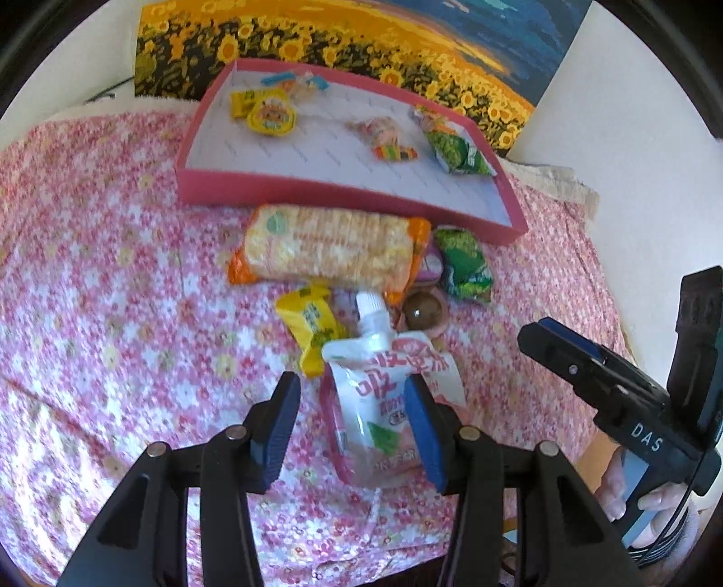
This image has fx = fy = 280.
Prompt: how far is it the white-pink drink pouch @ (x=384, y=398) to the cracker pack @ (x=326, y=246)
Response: Approximately 7.8 cm

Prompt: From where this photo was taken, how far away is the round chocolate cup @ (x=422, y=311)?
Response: Approximately 17.0 cm

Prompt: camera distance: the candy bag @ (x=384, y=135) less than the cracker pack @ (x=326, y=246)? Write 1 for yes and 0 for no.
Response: 0

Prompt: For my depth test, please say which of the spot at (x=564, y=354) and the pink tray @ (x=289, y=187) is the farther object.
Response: The pink tray @ (x=289, y=187)

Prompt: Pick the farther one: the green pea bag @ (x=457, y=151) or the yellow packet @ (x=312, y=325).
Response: The green pea bag

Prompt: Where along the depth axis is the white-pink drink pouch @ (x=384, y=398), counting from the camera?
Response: Approximately 11.7 cm

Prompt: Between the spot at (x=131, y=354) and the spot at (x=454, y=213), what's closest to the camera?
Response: The spot at (x=131, y=354)

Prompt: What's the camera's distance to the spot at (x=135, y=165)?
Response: Approximately 13.6 cm

